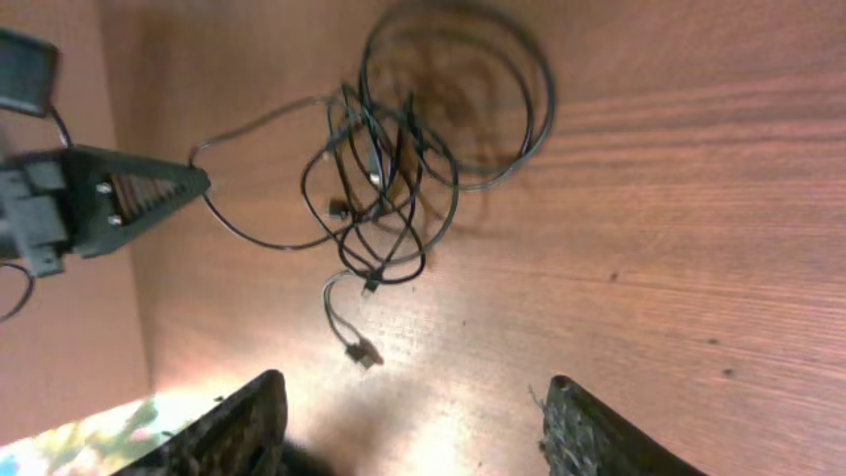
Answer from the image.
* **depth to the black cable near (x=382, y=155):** 35.9 cm
